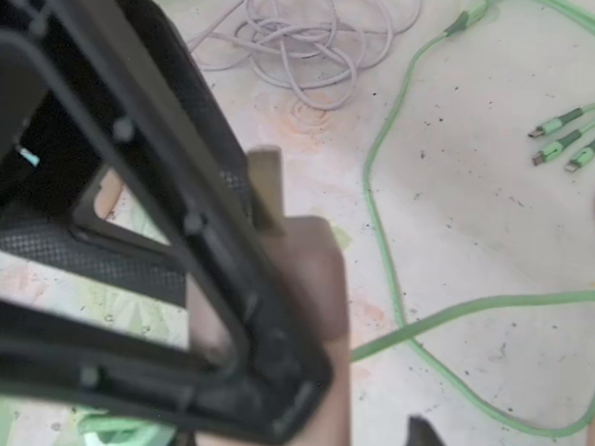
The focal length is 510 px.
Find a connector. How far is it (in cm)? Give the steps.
Position in the image: (553, 124)
Opposite edges: (529, 136), (583, 112)
Size in the image = sqrt((583 - 529)^2 + (136 - 112)^2) = 59 px
Actual size ≈ 4.1 cm
Depth = focal length * actual size / size in the image = 510 * 4.1 / 59 = 35.4 cm
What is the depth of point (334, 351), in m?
0.080
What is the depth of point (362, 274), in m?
0.322
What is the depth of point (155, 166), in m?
0.071
